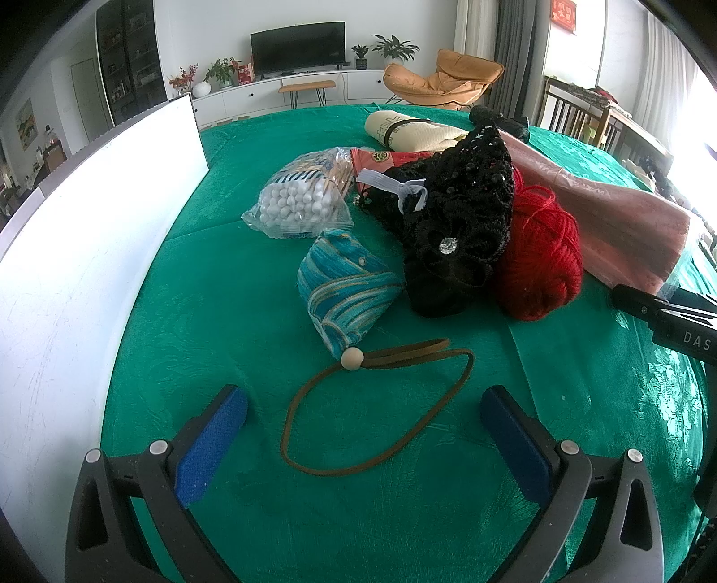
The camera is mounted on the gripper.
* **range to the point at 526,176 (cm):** 15.4
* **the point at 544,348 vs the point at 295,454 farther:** point at 544,348
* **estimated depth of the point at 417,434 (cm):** 10.3
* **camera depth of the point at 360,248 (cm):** 11.5
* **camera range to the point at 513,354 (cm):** 12.3
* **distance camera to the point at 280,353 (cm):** 12.4
